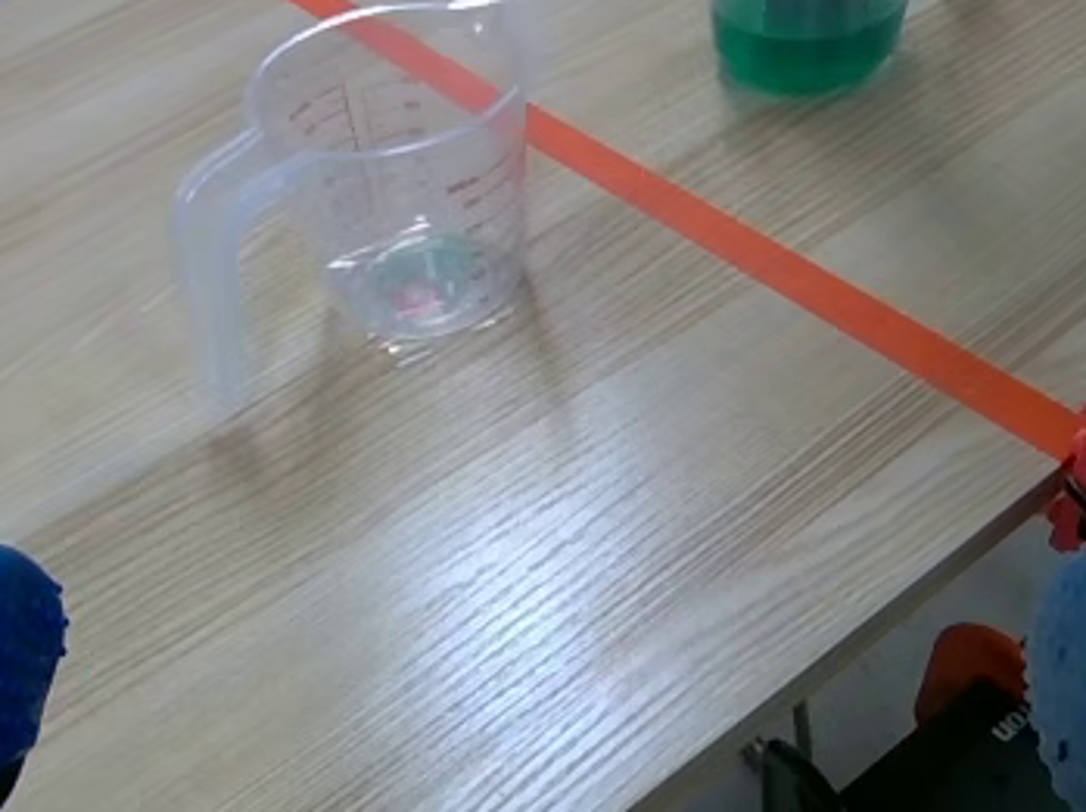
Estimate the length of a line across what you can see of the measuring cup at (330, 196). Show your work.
Real size ≈ 11.5 cm
Edge pixels: (174, 251), (521, 131)
Size in the image = √((521 − 174)² + (251 − 131)²) = 367 px
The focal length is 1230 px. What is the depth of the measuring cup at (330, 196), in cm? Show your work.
Distance = focal length × real size ÷ size in the image = 1230 × 11.5 ÷ 367 = 38.5 cm
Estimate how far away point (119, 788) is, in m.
0.335
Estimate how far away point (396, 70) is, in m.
0.423
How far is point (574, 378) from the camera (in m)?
0.411
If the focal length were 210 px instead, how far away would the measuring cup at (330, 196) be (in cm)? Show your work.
Distance = focal length × real size ÷ size in the image = 210 × 11.5 ÷ 367 = 6.6 cm
